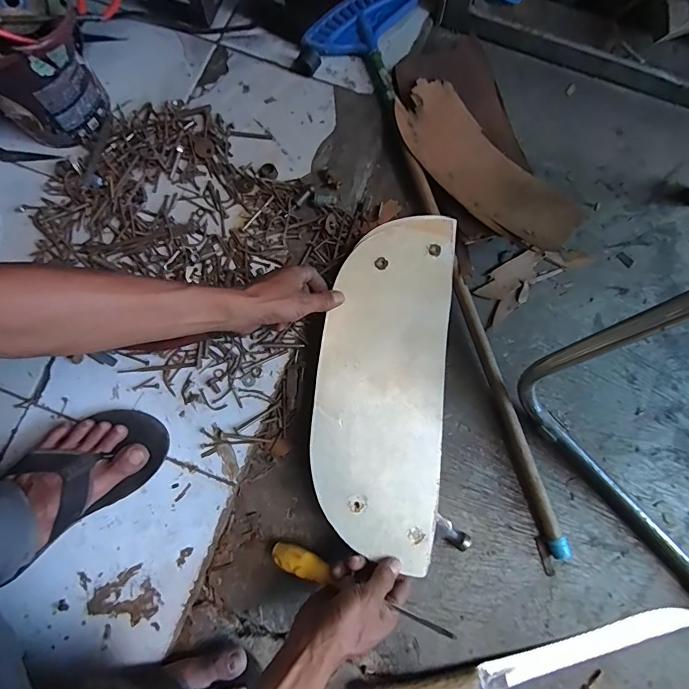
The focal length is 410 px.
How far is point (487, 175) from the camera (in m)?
0.567
